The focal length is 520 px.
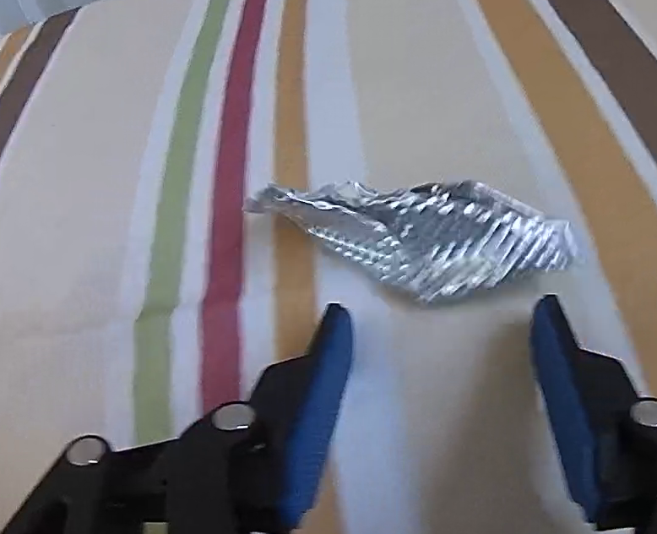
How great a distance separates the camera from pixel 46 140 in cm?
20.0

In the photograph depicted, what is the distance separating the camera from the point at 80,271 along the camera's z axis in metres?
0.158

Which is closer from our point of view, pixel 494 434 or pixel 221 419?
pixel 221 419

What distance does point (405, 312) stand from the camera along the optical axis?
130 mm

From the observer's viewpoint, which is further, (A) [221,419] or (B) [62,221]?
(B) [62,221]

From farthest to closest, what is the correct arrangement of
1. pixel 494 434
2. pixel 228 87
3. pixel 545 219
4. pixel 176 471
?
pixel 228 87 → pixel 545 219 → pixel 494 434 → pixel 176 471

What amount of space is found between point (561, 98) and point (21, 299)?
0.656ft

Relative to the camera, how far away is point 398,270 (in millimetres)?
133

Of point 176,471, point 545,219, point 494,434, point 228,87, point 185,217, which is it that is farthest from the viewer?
point 228,87

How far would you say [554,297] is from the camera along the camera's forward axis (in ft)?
0.363

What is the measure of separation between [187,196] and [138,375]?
0.061 m

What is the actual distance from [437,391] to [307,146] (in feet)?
0.295

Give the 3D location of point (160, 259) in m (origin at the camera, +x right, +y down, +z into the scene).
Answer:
(-0.052, -0.001, 0.154)

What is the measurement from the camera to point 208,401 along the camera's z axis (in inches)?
5.03

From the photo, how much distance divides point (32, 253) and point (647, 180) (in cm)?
20.9

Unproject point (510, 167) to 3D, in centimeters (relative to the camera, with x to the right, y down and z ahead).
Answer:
(5.5, -3.0, 14.7)

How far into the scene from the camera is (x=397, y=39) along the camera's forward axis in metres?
0.189

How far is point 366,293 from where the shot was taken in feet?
0.443

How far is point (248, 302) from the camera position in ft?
0.461

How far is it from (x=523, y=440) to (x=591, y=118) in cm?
10.8

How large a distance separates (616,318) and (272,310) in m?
0.089

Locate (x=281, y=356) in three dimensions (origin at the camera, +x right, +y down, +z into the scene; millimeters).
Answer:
(-12, 23, 131)

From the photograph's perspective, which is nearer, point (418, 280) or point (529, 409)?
point (529, 409)
